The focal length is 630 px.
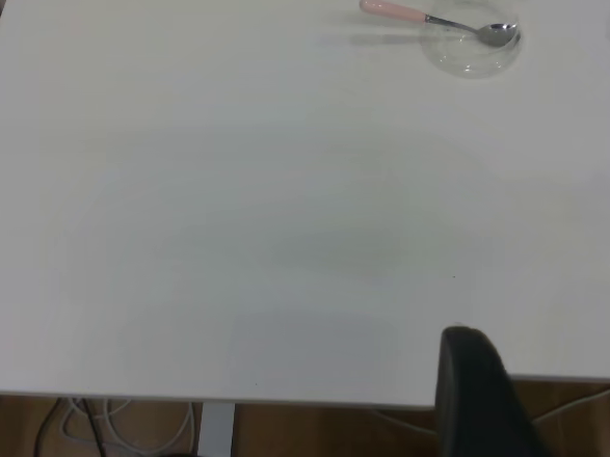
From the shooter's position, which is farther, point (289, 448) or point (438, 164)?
point (289, 448)

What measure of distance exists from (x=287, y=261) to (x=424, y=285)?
4.22 inches

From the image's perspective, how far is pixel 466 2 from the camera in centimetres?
59.9

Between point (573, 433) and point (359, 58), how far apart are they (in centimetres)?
90.5

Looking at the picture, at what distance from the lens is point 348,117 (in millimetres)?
552

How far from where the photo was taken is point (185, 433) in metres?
1.189

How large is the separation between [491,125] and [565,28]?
0.131 metres

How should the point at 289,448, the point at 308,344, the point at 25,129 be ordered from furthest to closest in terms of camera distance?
the point at 289,448 > the point at 25,129 > the point at 308,344

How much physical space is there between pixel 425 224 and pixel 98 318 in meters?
0.262

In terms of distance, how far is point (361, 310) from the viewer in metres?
0.479

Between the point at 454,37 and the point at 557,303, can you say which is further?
the point at 454,37

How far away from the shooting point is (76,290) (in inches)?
19.28

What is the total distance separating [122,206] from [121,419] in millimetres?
804

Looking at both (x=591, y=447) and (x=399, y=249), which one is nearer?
(x=399, y=249)

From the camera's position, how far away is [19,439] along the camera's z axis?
3.928 ft

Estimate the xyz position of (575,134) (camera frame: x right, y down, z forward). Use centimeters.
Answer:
(22.8, -8.0, 53.9)

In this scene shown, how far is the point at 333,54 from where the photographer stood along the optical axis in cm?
58.1

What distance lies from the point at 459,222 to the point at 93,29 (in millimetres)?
378

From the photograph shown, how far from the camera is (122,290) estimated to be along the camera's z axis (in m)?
0.489

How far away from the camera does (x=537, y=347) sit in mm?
465

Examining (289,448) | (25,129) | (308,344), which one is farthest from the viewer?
(289,448)

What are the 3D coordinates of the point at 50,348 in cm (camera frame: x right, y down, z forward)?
(-18.6, 8.8, 47.2)

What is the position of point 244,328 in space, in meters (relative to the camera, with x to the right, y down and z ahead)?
(-0.045, 0.075, 0.475)
